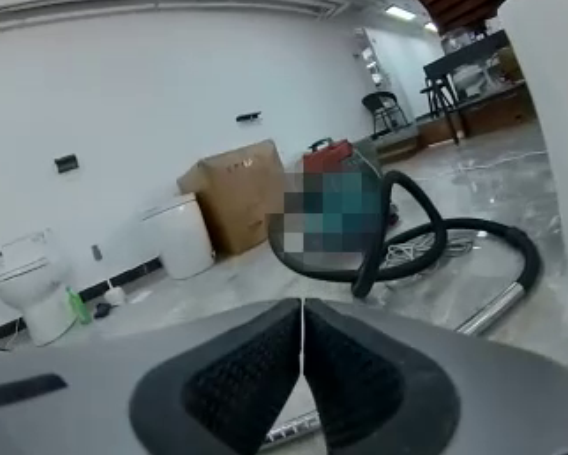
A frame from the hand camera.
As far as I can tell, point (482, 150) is 5.3ft from the camera.
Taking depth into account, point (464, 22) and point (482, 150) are 10.3ft apart.
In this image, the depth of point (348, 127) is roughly 11.6ft.
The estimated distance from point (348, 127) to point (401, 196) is 7.9ft.
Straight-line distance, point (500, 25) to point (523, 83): 4.7ft.
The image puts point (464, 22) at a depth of 9.2ft.
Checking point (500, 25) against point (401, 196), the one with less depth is point (401, 196).
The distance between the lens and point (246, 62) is 8.7ft.
